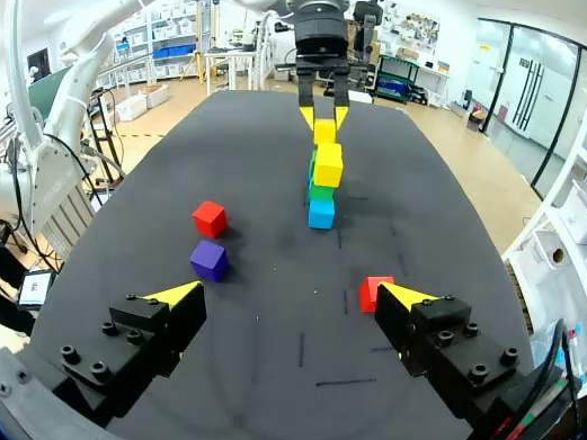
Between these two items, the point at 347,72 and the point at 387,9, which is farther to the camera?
the point at 387,9

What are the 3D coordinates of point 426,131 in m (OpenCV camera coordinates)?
(1.745, -1.142, 2.616)

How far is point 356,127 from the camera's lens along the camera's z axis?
56.4 cm

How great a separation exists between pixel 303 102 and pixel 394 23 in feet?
15.046

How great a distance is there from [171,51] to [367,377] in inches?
193.00

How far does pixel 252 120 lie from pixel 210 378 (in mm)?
537

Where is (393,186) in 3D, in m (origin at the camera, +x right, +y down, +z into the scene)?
(0.181, -0.059, 0.400)

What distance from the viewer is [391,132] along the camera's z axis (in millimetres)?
575

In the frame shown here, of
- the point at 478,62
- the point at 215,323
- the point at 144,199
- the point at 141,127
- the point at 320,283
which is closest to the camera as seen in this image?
the point at 215,323

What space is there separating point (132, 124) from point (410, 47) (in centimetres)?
472.2

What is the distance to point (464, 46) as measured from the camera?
9.295 ft

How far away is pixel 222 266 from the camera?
24.8 centimetres

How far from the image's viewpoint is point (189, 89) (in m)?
3.030

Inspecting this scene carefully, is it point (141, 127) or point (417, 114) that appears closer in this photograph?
point (141, 127)

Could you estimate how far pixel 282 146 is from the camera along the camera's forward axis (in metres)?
0.462

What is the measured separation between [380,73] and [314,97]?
11.793ft

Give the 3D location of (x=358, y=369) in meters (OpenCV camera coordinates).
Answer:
(0.062, 0.147, 0.192)

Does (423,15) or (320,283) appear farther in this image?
(423,15)

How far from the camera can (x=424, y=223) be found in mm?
339

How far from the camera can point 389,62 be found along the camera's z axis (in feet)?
10.837

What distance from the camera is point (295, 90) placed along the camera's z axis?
318.8 cm

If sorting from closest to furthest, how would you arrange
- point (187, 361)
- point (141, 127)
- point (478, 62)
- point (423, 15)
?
point (187, 361) → point (141, 127) → point (423, 15) → point (478, 62)

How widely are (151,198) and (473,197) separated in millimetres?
2299
